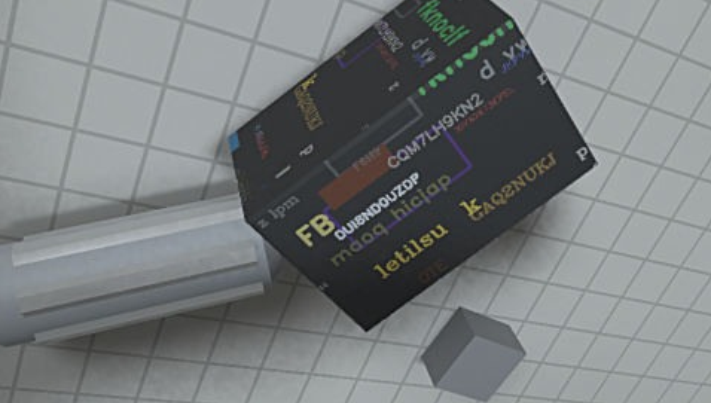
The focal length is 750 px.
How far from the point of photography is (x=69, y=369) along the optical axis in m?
0.194

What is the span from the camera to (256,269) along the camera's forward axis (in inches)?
6.43

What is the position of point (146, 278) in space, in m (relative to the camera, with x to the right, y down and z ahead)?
(-0.043, 0.016, 0.158)

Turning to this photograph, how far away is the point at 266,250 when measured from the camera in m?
0.163

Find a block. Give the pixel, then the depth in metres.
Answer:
(472, 356), 0.207 metres

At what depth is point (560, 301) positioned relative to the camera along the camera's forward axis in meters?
0.222

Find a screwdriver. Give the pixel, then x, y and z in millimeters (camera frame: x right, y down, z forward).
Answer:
(94, 277), at (-53, 16, 157)

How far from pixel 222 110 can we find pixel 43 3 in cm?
4.0

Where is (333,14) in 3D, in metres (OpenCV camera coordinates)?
(-0.004, -0.040, 0.161)

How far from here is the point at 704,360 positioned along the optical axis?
0.255 metres

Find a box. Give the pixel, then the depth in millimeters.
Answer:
[408, 150], 139 millimeters

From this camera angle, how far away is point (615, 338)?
0.237 meters

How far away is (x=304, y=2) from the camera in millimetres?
158

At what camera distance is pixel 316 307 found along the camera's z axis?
0.202 m
